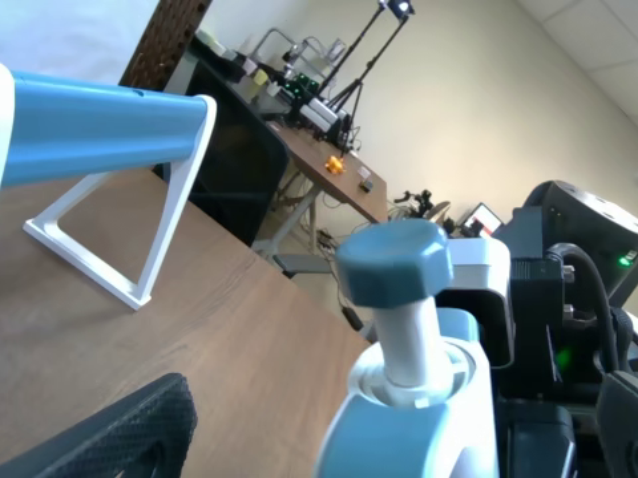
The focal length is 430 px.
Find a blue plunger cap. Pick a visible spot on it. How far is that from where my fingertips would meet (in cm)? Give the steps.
Where the fingertips would meet: pixel (385, 399), depth ≈ 9.6 cm
Blue plunger cap: pixel (394, 267), depth ≈ 6.5 cm
Ahead = object depth - fingertip depth = 6.5 - 9.6 = -3.1 cm
Right of the fingertips ≈ 0.1 cm
Down from the fingertips ≈ -3.2 cm
Distance = sqrt(ahead^2 + right^2 + down^2) = sqrt((-3.1)^2 + 0.1^2 + (-3.2)^2) = 4.5 cm
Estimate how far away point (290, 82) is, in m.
2.203
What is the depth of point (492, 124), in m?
3.565
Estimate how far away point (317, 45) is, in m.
2.903
